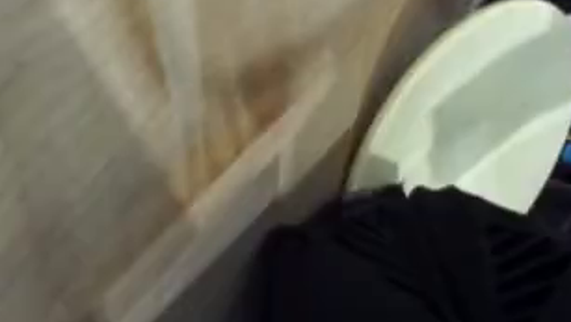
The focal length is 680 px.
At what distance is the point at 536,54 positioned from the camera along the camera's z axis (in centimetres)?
21.2

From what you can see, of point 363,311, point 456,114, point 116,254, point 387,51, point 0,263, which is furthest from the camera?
point 456,114

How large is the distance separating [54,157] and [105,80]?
0.039ft

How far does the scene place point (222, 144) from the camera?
12.1 cm

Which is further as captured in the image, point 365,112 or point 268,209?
point 365,112

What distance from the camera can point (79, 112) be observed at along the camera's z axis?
84 millimetres

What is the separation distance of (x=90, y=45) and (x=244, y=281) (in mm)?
82

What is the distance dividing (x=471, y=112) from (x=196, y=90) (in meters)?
0.125

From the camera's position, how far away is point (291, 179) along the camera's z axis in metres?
0.158

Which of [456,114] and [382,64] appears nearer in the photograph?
[382,64]

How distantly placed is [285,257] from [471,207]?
0.048 meters

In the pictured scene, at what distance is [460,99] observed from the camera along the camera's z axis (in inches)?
8.05

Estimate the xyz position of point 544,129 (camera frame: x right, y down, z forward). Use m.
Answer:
(0.086, -0.011, 0.231)

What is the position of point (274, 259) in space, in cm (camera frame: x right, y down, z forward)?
(-0.2, 2.1, 14.3)

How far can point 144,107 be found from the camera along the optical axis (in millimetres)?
96

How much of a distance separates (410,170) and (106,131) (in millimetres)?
128

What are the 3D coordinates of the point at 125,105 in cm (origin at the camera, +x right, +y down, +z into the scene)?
(-2.2, -0.8, 9.2)

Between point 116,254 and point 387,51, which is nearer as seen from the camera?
point 116,254

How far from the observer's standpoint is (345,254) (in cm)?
15.5

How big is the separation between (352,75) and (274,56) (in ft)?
0.170

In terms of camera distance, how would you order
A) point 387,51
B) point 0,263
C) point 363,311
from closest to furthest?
point 0,263, point 363,311, point 387,51

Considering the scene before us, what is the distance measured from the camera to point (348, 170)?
0.619ft

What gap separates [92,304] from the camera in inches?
3.92
